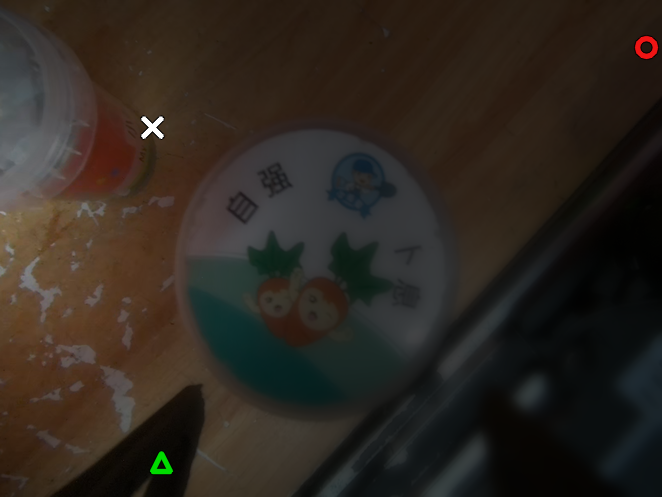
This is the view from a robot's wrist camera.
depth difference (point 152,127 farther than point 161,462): 82 millimeters
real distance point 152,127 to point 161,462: 157 millimeters
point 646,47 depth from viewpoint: 165 millimeters
